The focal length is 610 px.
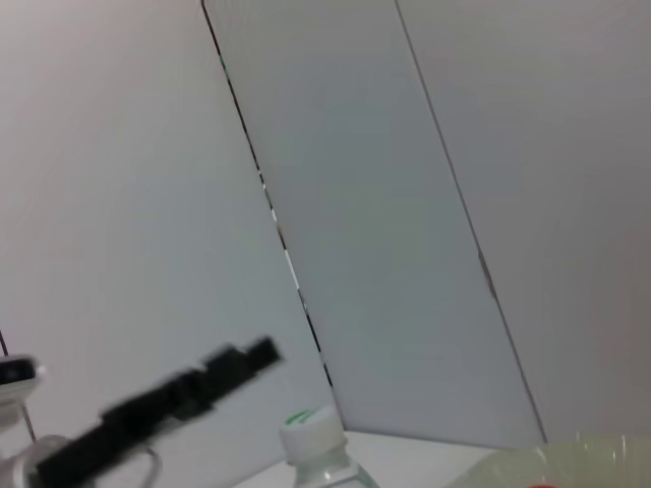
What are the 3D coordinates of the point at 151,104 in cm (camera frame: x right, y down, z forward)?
(-26.2, -20.4, 89.5)

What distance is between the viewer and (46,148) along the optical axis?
2.679 ft

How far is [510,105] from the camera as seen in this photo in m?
0.532

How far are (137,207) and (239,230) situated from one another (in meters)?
0.150

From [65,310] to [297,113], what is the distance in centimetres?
39.5

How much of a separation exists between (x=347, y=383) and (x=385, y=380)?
104 mm

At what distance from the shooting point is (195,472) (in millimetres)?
853

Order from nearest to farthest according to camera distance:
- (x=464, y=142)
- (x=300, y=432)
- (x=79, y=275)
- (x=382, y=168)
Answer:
(x=300, y=432) → (x=464, y=142) → (x=382, y=168) → (x=79, y=275)

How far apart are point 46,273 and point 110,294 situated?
0.270 ft

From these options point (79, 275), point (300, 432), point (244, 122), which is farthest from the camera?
point (244, 122)

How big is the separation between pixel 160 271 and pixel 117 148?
0.181 metres

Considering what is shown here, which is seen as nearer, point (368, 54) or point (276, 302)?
point (368, 54)

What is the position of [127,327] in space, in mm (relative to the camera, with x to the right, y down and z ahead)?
(-275, 111, 835)

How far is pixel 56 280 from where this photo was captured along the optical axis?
0.800 metres

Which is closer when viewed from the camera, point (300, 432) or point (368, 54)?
point (300, 432)

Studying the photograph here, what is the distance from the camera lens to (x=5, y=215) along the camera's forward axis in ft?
2.565

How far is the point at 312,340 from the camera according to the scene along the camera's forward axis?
959 millimetres

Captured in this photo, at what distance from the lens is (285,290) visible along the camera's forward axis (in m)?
0.949

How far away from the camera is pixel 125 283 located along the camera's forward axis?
84.0 centimetres

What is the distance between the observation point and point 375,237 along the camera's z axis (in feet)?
2.451

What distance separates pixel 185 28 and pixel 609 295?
72.8 cm

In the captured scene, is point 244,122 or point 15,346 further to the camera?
point 244,122

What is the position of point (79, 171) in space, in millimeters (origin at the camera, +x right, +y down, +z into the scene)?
(-338, -100, 832)
